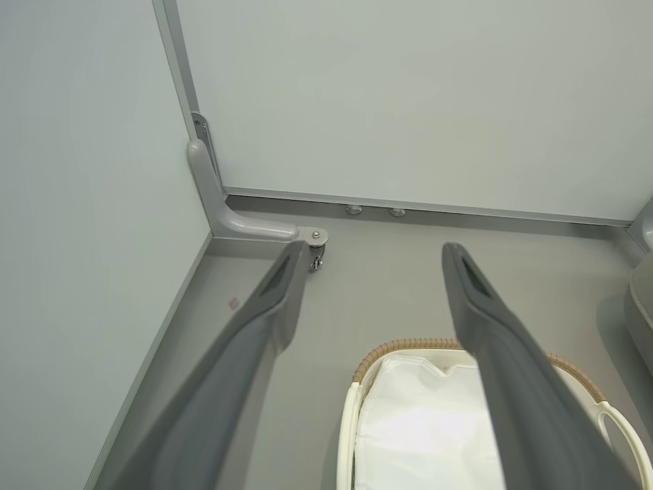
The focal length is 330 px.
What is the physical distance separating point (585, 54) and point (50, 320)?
759 millimetres

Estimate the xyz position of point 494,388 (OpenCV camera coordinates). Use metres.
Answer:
(0.036, 0.031, 0.067)

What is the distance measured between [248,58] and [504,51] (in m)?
0.404

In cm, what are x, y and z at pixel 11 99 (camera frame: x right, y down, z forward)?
(-22.2, -10.2, 24.3)

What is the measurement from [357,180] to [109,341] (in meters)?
0.479

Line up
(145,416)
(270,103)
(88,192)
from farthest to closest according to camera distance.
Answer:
1. (270,103)
2. (145,416)
3. (88,192)

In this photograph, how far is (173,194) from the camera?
1.576 ft

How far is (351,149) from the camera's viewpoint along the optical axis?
0.623 meters

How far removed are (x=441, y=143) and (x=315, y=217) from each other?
326mm

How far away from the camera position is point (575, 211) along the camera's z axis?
0.672 metres

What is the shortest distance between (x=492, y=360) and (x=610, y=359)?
673 mm

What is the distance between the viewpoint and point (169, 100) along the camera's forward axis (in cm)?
44.5

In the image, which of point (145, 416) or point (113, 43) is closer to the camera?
point (113, 43)

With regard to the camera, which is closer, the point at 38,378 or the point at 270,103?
the point at 38,378

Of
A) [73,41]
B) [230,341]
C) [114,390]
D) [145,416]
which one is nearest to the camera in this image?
[230,341]

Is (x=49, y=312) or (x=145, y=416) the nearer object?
(x=49, y=312)

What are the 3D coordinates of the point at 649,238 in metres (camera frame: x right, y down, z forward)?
(0.721, -0.013, 0.643)

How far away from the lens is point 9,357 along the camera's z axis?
10.46 inches

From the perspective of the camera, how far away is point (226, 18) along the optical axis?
0.489m

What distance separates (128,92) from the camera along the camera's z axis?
364 millimetres

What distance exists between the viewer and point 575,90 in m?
0.500

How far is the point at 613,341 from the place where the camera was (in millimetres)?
546

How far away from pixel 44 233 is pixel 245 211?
0.503m
